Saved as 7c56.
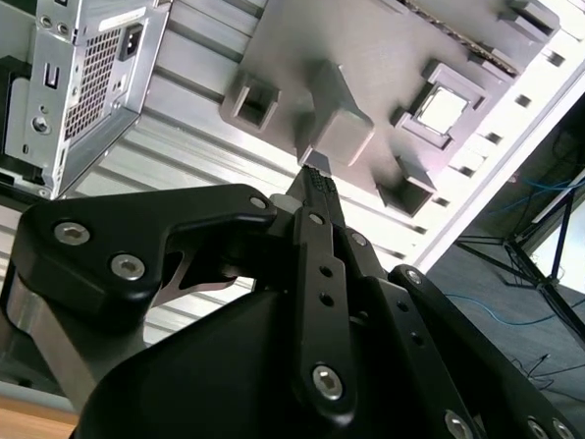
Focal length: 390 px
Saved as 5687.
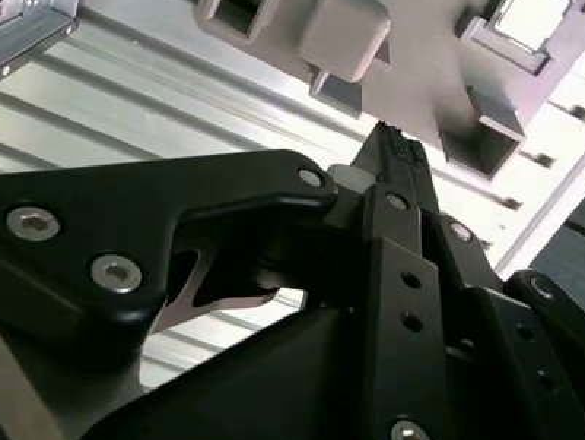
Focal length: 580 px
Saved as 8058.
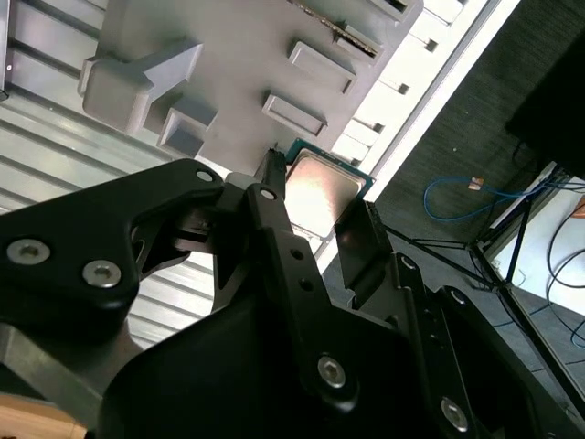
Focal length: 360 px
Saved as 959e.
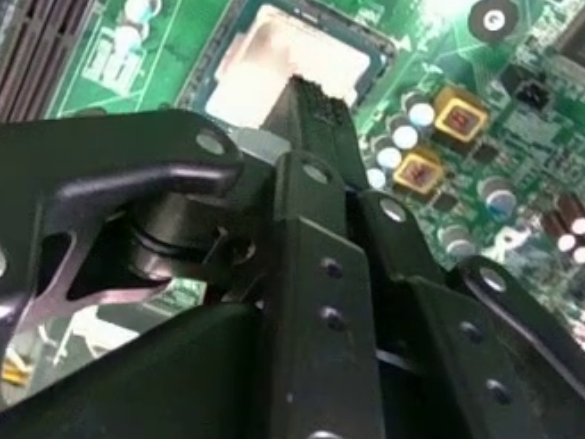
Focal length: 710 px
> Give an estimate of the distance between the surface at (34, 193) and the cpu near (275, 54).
10.0 cm
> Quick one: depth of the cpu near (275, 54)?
17.2 cm
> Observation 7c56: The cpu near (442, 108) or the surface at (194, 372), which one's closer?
the surface at (194, 372)
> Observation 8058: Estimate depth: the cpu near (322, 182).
14.8 cm
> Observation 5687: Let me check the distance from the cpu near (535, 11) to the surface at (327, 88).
12.5 cm
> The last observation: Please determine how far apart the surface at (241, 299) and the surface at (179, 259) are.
1.7 cm
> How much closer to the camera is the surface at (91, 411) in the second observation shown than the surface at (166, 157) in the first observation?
30.8 cm
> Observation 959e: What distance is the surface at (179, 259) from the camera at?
11.1 cm
